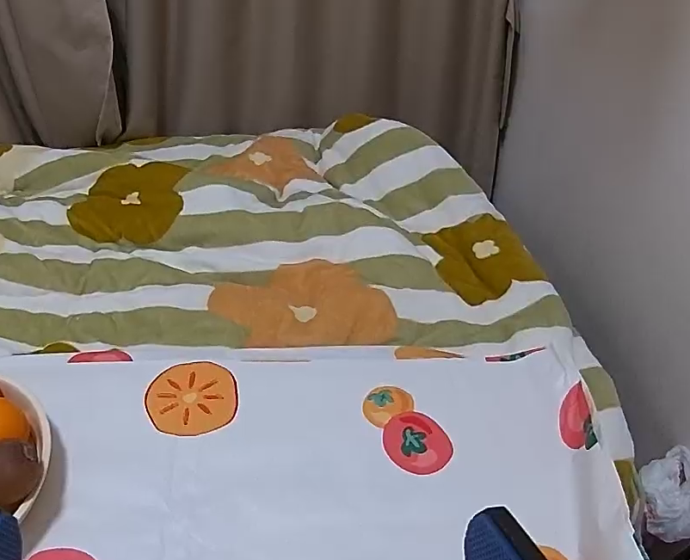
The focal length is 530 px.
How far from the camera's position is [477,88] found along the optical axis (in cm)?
139.0

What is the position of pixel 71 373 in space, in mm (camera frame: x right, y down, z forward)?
(-253, 83, 440)

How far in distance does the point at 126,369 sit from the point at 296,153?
0.888 m

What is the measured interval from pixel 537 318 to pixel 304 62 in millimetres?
918

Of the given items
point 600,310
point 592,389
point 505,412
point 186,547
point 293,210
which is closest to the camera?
point 186,547

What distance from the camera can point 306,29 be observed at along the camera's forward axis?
1271 mm

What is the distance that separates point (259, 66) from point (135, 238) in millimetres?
639

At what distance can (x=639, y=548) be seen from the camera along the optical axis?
0.290m

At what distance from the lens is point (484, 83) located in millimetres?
1369

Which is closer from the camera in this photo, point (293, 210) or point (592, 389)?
point (592, 389)

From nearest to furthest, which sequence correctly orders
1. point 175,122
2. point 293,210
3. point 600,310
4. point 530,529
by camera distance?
point 530,529, point 293,210, point 600,310, point 175,122

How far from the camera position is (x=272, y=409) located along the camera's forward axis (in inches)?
17.05

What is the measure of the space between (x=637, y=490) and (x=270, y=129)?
4.002 feet

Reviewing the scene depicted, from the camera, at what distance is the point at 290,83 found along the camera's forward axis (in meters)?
1.346

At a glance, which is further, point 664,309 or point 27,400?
point 664,309

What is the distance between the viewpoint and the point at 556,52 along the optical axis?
3.716ft

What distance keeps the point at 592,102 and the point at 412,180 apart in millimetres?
455

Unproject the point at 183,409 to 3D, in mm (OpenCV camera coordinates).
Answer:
(-135, 109, 422)

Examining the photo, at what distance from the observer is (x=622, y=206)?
3.201 ft

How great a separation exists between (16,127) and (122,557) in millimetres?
1323

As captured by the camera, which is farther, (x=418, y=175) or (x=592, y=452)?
(x=418, y=175)

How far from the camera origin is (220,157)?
4.024 feet

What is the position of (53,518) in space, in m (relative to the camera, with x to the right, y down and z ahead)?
(-0.213, 0.175, 0.320)
